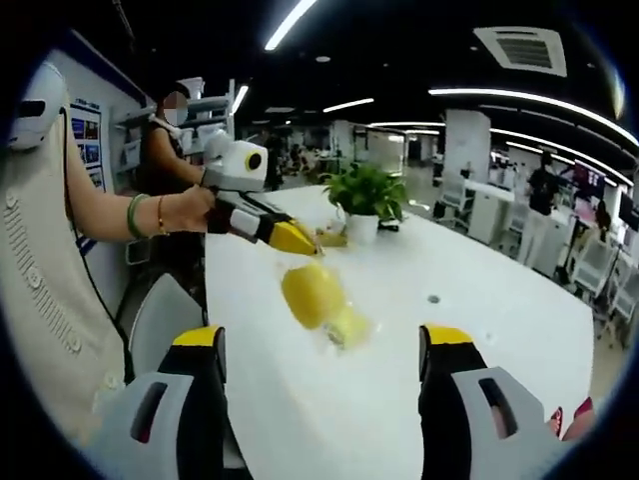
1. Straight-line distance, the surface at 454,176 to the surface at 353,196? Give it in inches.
118.2 in.
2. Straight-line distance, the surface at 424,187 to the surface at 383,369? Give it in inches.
227.4 in.
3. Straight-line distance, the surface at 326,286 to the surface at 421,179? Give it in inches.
233.2 in.
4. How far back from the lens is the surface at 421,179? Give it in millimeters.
5206 mm.
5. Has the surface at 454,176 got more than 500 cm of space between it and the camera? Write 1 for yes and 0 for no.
0
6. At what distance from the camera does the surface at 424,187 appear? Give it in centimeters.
520.0 cm.
